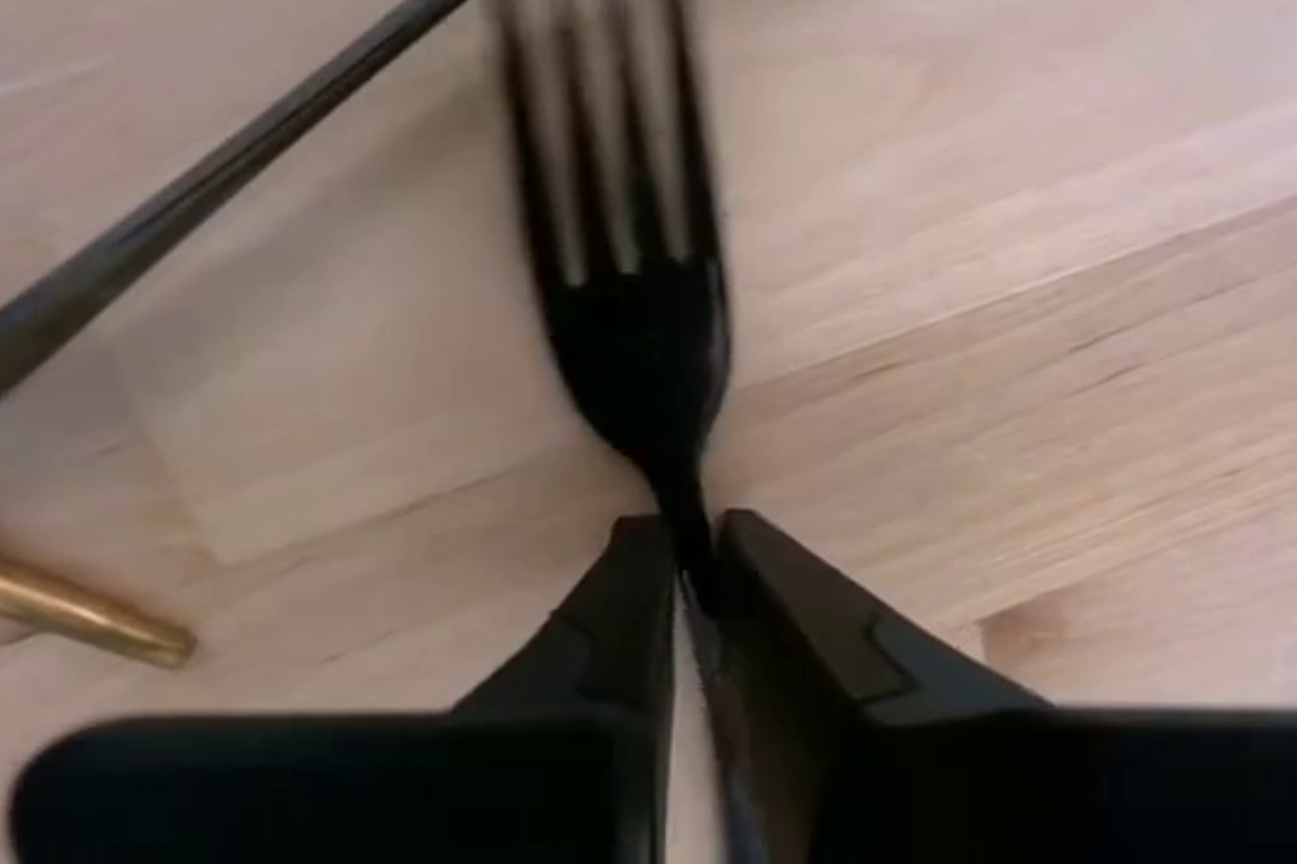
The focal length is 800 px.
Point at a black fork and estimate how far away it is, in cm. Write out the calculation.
Location: (639, 309)
Edge pixels: (541, 303), (723, 278)
Span in pixels = √((723 - 541)² + (303 - 278)²) = 184 px
Physical span ≈ 2.2 cm
Distance = focal length × physical span / span in pixels = 800 × 2.2 / 184 = 9.6 cm
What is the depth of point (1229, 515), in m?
0.12
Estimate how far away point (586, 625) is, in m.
0.07
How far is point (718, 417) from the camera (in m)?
0.10
